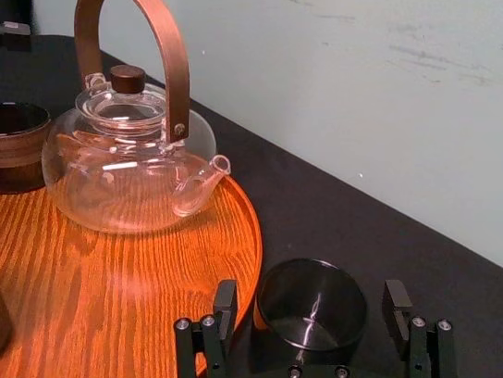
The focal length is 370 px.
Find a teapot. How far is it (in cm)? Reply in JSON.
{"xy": [126, 170], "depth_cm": 27.4}
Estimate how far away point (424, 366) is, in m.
0.140
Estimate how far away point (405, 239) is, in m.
0.368
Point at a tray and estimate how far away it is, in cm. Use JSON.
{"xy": [95, 300], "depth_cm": 24.8}
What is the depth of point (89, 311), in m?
0.241
